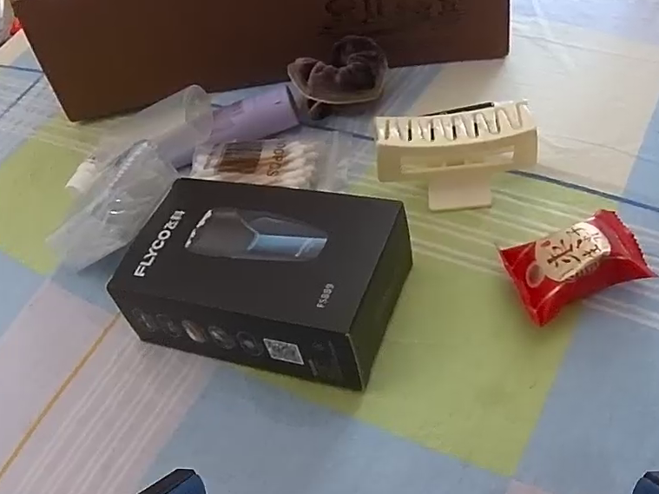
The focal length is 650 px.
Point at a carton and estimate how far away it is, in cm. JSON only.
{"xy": [261, 283], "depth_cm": 27.4}
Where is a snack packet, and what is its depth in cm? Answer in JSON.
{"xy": [577, 268], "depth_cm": 28.9}
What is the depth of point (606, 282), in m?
0.302
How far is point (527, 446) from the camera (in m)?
0.270
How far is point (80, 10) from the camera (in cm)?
36.0
